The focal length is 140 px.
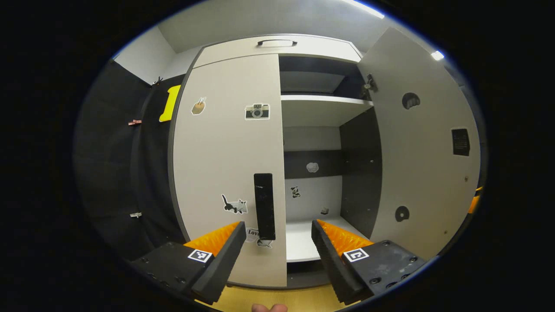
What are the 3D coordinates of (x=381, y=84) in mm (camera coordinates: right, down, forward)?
(236, -188, 201)

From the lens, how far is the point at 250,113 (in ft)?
0.85

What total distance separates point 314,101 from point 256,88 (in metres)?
0.14

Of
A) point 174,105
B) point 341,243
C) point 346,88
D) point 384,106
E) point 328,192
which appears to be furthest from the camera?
point 328,192

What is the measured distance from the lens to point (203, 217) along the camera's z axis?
256 mm

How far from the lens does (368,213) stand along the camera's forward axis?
1.031 feet

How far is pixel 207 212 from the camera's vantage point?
256mm

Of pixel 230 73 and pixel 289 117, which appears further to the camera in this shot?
pixel 289 117

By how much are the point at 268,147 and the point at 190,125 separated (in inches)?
7.44

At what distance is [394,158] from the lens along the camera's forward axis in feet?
0.69

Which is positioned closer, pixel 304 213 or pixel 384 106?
pixel 384 106

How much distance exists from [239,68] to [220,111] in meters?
0.14

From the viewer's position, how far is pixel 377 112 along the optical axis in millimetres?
251

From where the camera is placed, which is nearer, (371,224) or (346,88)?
(371,224)

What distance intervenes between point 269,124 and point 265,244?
0.29 metres

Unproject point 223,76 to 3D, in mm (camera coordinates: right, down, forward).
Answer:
(-128, -227, 266)

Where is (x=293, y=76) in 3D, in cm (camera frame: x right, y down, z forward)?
(6.1, -32.5, 41.1)

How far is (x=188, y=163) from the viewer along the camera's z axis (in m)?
0.26

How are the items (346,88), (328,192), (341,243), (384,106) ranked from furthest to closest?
(328,192) → (346,88) → (384,106) → (341,243)

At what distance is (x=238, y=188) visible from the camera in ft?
0.84

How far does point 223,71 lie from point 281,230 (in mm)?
442

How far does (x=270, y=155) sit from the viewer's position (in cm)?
25.5

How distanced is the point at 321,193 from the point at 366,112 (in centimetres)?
40.1
